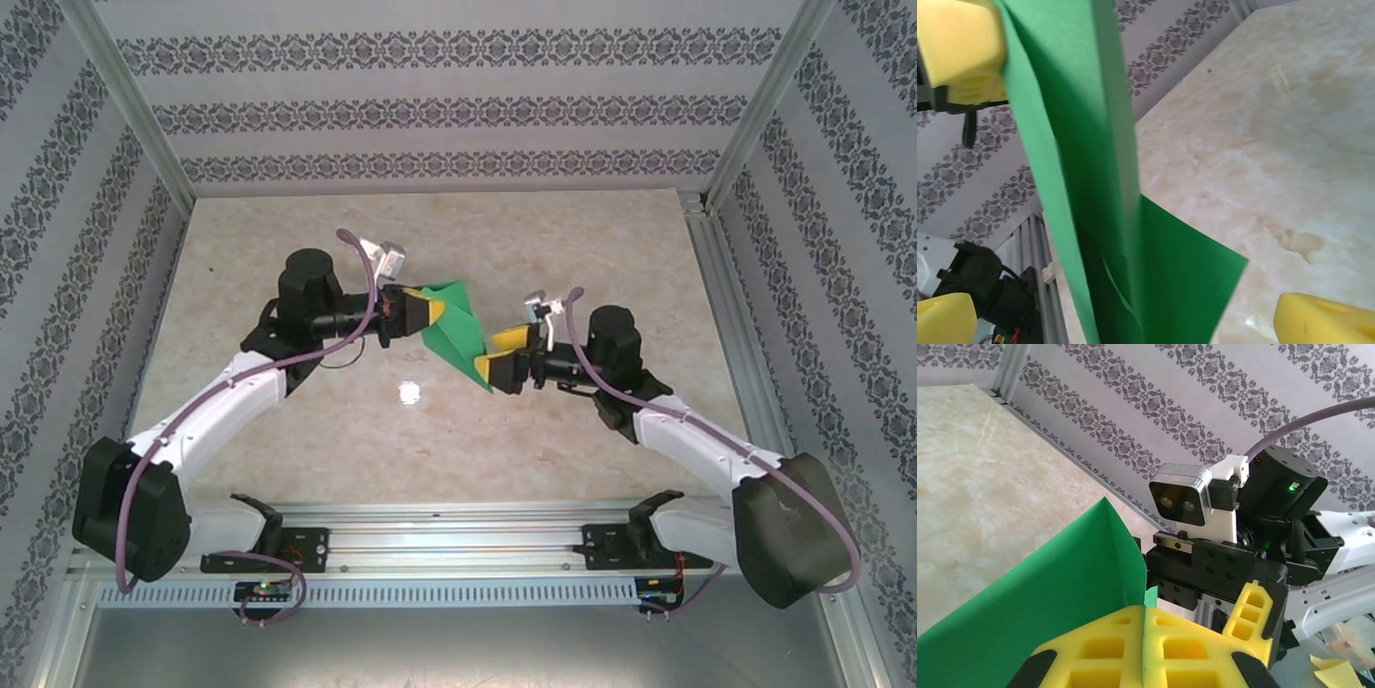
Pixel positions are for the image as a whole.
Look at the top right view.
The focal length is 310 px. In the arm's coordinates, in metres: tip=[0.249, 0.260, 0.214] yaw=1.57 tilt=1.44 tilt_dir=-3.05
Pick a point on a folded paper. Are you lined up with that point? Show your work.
Folded paper: pixel (1100, 197)
Going straight down, the gripper lands at: (1126, 308)
Offset right in the image ≈ 0.012 m, after correcting for the viewing angle (in raw pixels, the point is left of the landing spot)
Offset up in the image ≈ 0.013 m
Image right, in the arm's axes = (cos(yaw), sin(yaw)) = (cos(1.57), sin(1.57)) = (0.001, 1.000)
Image up, in the arm's axes = (-sin(yaw), cos(yaw)) = (-1.000, 0.001)
Move = offset right × image right + offset up × image up = 0.012 × (0.001, 1.000) + 0.013 × (-1.000, 0.001) = (-0.013, 0.012) m
Goal = tip + move = (0.249, 0.260) + (-0.013, 0.012) = (0.236, 0.272) m
Distance to move = √((-0.013)² + 0.012²) = 0.018 m
Lined up (within 0.02 m)? 0.018 < 0.02, so yes
